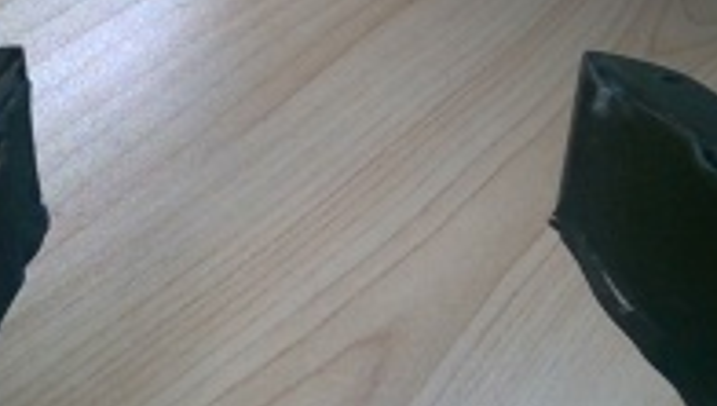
> Does the point at (506, 177) lie beyond 0.3 m of the camera?
No
> distance camera the point at (448, 137)
Answer in m. Leave out the unit.
0.207
> From the viewpoint of this shot, is the point at (45, 155) under 0.1 m away?
No
